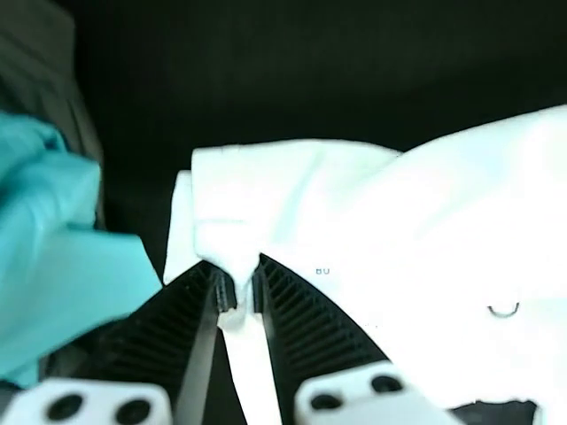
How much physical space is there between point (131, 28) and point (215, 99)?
0.05 meters

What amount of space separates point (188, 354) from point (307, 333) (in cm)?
2.8

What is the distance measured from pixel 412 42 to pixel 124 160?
139 millimetres

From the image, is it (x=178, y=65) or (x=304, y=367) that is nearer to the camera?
(x=304, y=367)

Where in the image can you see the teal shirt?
(53, 266)

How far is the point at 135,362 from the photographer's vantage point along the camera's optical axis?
8.5cm

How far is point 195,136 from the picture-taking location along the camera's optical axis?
185mm

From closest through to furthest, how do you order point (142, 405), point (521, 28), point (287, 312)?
point (142, 405)
point (287, 312)
point (521, 28)

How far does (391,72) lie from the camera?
0.560 ft

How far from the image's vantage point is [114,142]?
18.9cm

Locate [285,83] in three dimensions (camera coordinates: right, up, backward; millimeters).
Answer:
(1, 57, -176)

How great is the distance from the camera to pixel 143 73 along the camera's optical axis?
0.590 ft

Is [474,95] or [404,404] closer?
[404,404]

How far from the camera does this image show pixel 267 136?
0.597 feet

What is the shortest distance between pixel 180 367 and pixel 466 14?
16.7cm

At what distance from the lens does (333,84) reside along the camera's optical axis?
0.571 feet

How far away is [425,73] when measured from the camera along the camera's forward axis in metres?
0.17

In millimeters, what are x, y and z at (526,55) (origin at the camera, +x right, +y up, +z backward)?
(100, 65, -164)
